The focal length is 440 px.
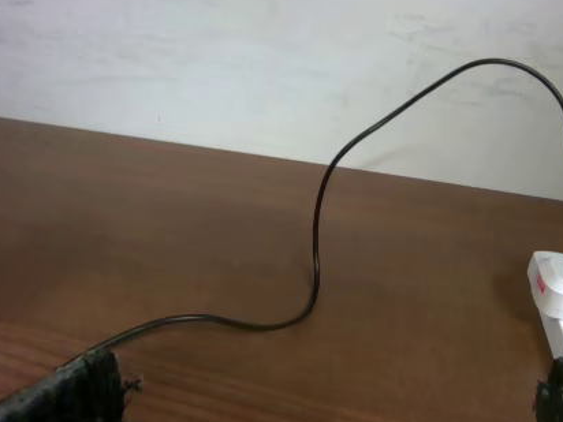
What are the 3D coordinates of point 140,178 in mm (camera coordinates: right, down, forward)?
(-172, -40, 573)

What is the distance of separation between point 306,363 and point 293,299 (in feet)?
0.233

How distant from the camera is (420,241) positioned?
1.525 ft

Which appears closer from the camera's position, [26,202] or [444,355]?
[444,355]

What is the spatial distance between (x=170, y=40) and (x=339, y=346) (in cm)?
47.0

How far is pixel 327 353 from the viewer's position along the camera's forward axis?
1.069 feet

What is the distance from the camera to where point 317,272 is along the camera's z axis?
409 mm

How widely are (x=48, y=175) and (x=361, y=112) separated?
39.6cm

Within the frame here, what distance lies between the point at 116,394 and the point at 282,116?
1.795ft

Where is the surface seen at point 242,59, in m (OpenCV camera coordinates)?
(-0.049, -0.200, 0.595)

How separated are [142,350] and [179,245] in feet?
0.446

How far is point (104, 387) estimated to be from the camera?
0.093m

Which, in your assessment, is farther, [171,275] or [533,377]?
[171,275]

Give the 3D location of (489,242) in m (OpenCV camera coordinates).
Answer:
(0.231, 0.035, 0.466)

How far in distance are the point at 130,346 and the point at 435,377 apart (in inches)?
8.64

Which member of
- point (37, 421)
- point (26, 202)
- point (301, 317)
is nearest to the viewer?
point (37, 421)

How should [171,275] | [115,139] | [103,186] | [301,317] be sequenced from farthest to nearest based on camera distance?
[115,139] > [103,186] > [171,275] > [301,317]

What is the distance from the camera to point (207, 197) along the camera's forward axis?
1.757 ft

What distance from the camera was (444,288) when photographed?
39.4 cm

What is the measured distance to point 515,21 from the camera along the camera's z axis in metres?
0.481

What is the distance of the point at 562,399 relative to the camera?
0.081m

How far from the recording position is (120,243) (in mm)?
447

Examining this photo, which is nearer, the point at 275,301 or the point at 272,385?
the point at 272,385
